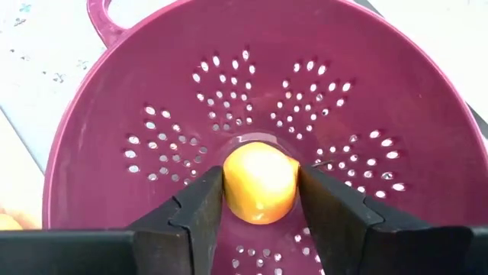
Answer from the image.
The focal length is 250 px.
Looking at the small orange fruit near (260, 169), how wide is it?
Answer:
2.8 cm
